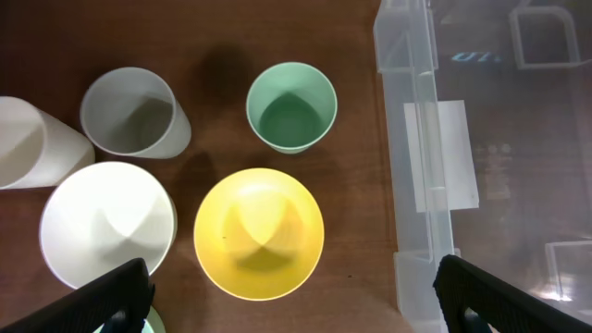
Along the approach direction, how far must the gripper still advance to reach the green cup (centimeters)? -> 25.2 cm.
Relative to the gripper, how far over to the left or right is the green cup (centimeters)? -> 0.4 cm to the left.
